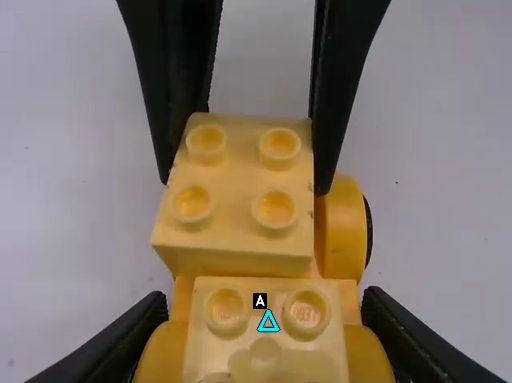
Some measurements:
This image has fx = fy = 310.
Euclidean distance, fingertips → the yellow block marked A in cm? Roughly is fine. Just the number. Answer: 3
